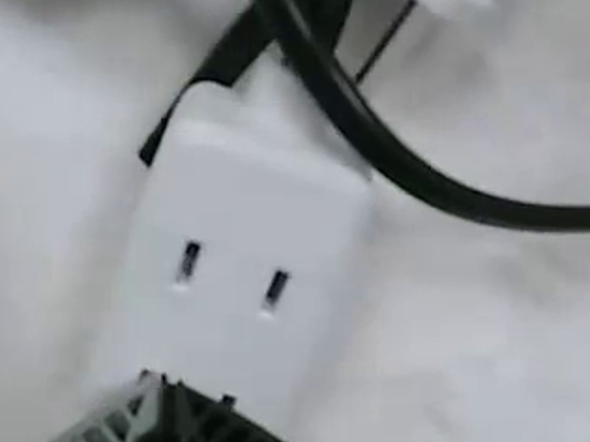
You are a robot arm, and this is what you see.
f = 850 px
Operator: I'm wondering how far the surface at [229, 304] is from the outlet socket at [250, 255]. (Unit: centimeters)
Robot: 0.9 centimeters
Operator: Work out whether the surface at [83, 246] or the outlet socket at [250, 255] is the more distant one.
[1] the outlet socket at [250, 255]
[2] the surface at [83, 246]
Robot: 2
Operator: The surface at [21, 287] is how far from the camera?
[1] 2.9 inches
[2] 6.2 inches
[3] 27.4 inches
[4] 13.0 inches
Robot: 2
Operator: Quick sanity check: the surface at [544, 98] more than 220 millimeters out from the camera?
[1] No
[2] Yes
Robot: 1
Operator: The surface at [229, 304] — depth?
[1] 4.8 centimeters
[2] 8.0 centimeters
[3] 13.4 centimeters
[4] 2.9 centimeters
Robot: 3
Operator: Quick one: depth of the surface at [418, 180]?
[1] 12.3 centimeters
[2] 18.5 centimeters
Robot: 1
